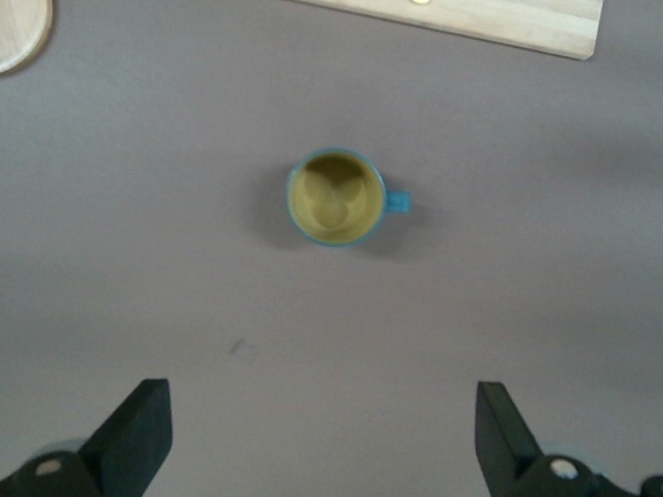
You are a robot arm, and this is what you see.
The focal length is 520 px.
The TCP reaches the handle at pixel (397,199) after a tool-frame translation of 46 millimeters right, 51 millimeters up and 286 millimeters forward.
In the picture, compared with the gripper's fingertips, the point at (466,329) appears higher.
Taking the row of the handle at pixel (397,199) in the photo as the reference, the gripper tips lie below it.
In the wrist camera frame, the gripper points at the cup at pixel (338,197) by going up.
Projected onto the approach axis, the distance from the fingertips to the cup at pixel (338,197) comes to 359 millimeters.
